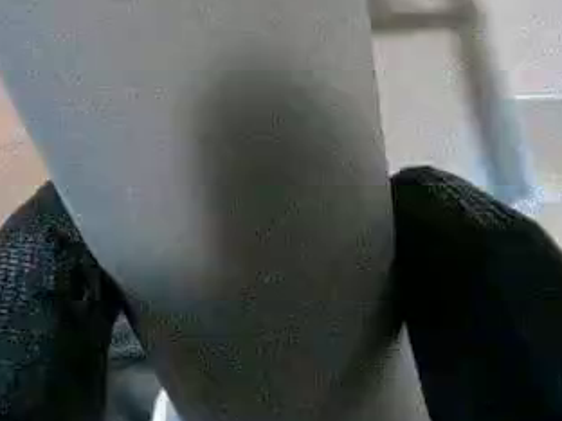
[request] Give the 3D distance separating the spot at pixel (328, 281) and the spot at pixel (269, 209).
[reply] 1.6 centimetres
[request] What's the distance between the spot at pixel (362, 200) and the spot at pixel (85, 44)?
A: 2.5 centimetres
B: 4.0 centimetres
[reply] B: 4.0 centimetres
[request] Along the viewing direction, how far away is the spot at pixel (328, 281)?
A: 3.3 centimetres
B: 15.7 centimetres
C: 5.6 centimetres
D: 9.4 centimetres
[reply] D: 9.4 centimetres
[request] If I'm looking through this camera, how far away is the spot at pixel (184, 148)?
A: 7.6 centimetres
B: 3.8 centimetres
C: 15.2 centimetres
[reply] A: 7.6 centimetres
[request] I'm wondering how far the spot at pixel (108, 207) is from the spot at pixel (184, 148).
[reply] 1.4 centimetres
